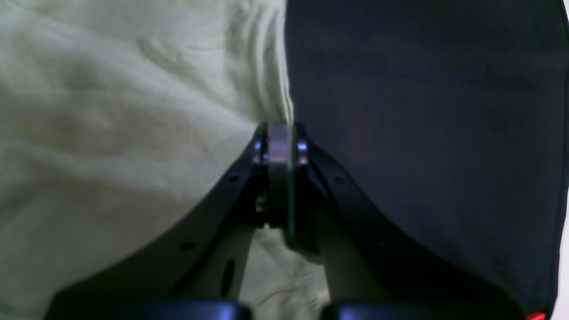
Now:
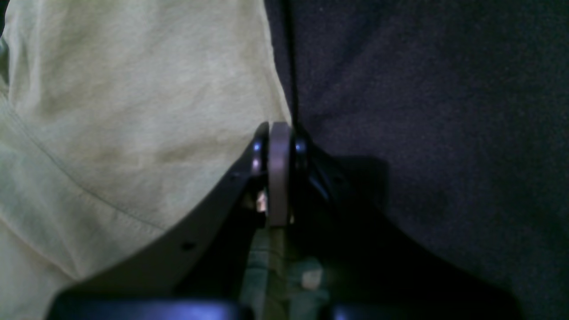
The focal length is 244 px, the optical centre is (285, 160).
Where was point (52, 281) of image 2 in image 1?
out of view
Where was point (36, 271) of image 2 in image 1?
out of view
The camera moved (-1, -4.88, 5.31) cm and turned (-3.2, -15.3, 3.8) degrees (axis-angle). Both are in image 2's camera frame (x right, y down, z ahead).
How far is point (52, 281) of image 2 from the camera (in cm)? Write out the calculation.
In image 1: out of view, so can't triangulate
Depth: about 14.4 cm
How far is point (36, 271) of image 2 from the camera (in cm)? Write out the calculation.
In image 1: out of view, so can't triangulate
Depth: about 14.4 cm
